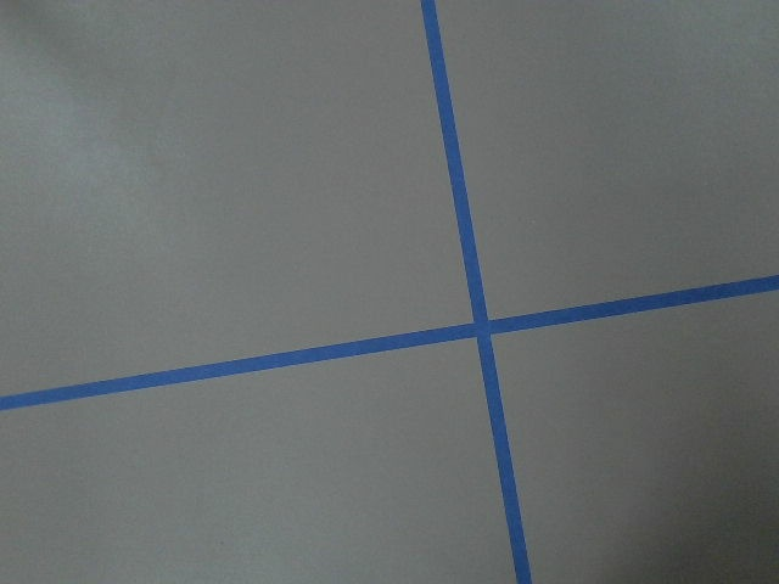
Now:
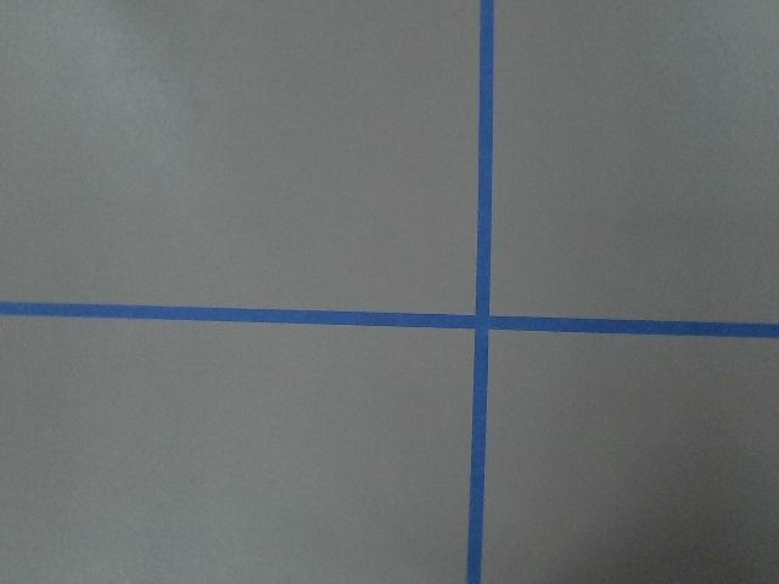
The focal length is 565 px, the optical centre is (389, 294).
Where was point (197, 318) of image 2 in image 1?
[197, 376]
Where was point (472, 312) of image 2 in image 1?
[470, 320]
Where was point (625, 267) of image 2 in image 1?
[615, 246]
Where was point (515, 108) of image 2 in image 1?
[476, 109]
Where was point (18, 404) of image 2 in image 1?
[33, 495]
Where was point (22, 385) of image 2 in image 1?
[34, 475]
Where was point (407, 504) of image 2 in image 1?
[441, 526]
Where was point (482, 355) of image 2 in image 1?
[489, 362]
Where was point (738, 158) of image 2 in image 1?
[708, 118]
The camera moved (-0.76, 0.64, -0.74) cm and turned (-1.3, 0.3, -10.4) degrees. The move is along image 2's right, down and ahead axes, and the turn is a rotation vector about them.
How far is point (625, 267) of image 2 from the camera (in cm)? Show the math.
In image 1: (615, 246)
Lens distortion: small
With the camera's turn undone = (615, 246) rotated by (1.3, -0.3, 10.4) degrees = (618, 275)
Parallax in y = 275 - 267 = 8 px, too small to triangulate
Estimated depth ~ 39.9 cm
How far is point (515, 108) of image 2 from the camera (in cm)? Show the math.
In image 1: (476, 109)
Lens distortion: small
With the camera's turn undone = (476, 109) rotated by (1.3, -0.3, 10.4) degrees = (507, 114)
Parallax in x = 507 - 515 = -8 px, too small to triangulate
Estimated depth ~ 40.6 cm
